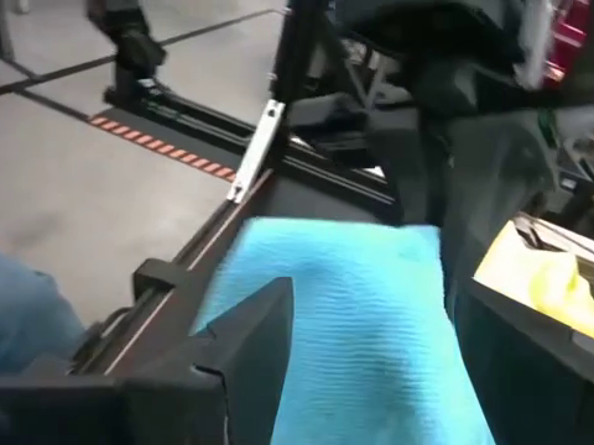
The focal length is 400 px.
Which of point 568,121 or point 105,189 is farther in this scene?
point 105,189

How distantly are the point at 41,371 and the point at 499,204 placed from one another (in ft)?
0.975

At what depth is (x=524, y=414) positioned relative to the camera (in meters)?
0.070

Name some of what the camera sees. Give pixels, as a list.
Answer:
- towel (348,334)

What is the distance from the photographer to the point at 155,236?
1538mm

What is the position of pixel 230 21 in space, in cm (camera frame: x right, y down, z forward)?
(-59.3, -183.1, 373.7)

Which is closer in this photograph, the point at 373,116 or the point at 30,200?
the point at 373,116

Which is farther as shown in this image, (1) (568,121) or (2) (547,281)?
(2) (547,281)

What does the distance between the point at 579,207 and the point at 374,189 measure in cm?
183.2

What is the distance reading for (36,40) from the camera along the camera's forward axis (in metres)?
2.529

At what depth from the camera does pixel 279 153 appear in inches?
24.12

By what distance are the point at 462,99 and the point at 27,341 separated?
2.458 feet

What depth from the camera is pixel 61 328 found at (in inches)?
28.08

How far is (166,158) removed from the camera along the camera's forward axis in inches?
75.86

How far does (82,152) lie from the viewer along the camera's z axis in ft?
5.959

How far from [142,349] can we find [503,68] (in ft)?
1.117

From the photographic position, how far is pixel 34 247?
1385 mm

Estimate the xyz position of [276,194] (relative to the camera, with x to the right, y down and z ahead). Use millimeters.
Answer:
(-27, -39, 576)
